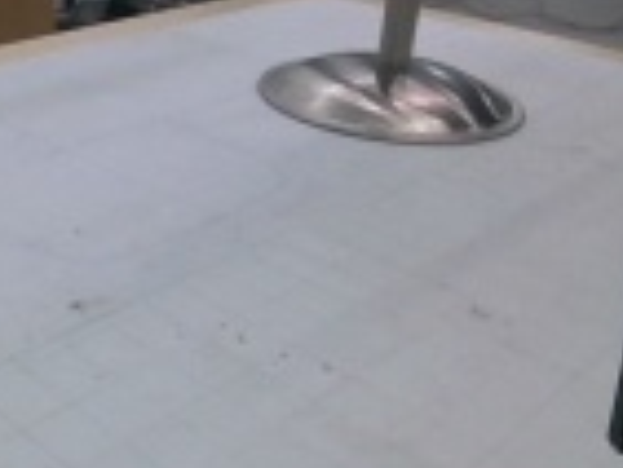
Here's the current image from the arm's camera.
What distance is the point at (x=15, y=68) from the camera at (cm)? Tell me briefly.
Approximately 58.6 cm.
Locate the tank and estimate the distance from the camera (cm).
I'd need a view that shows the tank, and this one doesn't.
